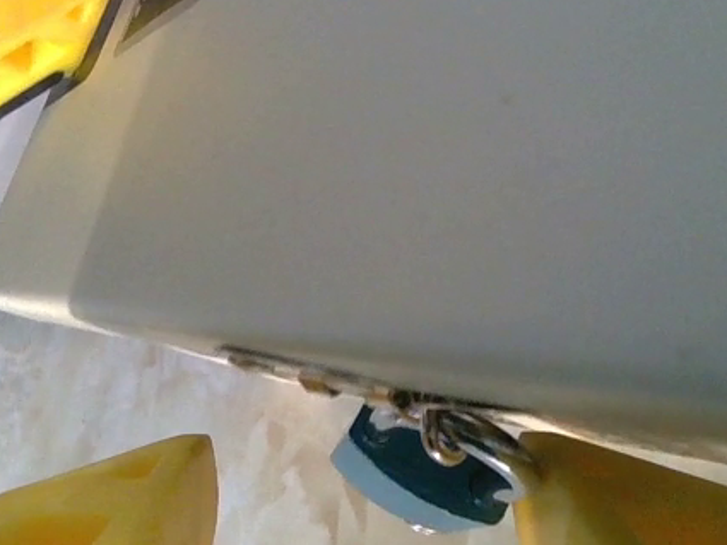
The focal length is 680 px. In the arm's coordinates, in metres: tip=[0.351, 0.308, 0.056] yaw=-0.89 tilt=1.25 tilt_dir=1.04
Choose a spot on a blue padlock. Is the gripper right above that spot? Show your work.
Blue padlock: at (404, 482)
Spot straight below the gripper: (365, 467)
Error right in the picture ≈ 0.010 m
Error up in the picture ≈ -0.005 m
Picture right, in the arm's axes = (cos(yaw), sin(yaw)) = (cos(-0.89), sin(-0.89)) = (0.629, -0.777)
Picture up, in the arm's axes = (-sin(yaw), cos(yaw)) = (0.777, 0.629)
Move = error right × picture right + error up × picture up = 0.010 × (0.629, -0.777) + (-0.005) × (0.777, 0.629) = (0.002, -0.011) m
New position = tip + move = (0.351, 0.308) + (0.002, -0.011) = (0.353, 0.297) m
Length of the move = √(0.002² + (-0.011)²) = 0.011 m
Lined up (within 0.02 m)? 0.011 < 0.02, so yes
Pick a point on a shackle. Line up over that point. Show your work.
Shackle: at (472, 443)
Spot straight below the gripper: (365, 467)
Error right in the picture ≈ 0.024 m
Error up in the picture ≈ -0.004 m
Picture right, in the arm's axes = (cos(yaw), sin(yaw)) = (cos(-0.89), sin(-0.89)) = (0.629, -0.777)
Picture up, in the arm's axes = (-sin(yaw), cos(yaw)) = (0.777, 0.629)
Move = error right × picture right + error up × picture up = 0.024 × (0.629, -0.777) + (-0.004) × (0.777, 0.629) = (0.012, -0.021) m
New position = tip + move = (0.351, 0.308) + (0.012, -0.021) = (0.363, 0.287) m
Length of the move = √(0.012² + (-0.021)²) = 0.024 m
Lined up before the move (within 0.02 m)? 0.024 ≥ 0.02, so no
